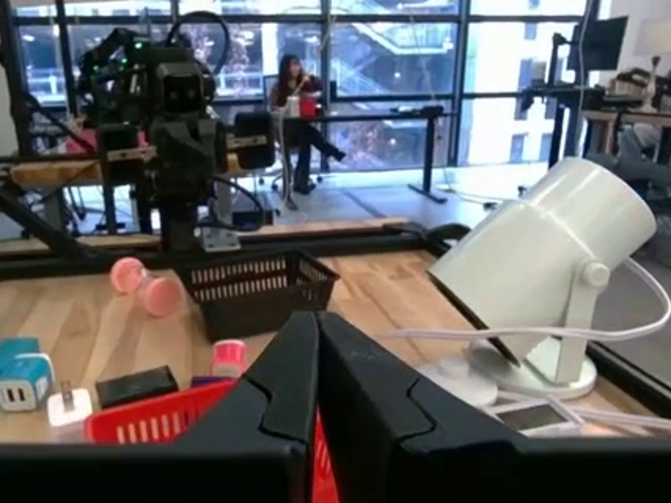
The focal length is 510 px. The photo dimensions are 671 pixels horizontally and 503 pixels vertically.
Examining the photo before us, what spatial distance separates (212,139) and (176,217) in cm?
20.4

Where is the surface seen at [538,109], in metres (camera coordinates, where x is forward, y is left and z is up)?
(4.744, -1.770, 1.257)

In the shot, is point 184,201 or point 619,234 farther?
point 184,201

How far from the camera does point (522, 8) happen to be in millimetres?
4572

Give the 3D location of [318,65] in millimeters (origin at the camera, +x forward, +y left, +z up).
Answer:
(4295, 155, 1559)

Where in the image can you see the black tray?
(252, 288)

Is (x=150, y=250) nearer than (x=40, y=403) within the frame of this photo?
No

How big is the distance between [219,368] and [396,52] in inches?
174.87

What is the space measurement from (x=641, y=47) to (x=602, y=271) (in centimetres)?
360.9

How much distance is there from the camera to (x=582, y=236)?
0.405m

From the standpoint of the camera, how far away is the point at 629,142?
3.511m

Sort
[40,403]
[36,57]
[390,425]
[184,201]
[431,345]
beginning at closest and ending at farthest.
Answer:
[390,425]
[40,403]
[431,345]
[184,201]
[36,57]

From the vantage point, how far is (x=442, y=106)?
460.2 cm

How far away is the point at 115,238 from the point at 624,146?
3.593 meters

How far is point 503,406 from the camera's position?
40.3cm

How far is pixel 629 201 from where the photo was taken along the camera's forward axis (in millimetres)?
411

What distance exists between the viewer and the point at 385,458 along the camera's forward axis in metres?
0.063

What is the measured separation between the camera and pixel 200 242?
2.341ft
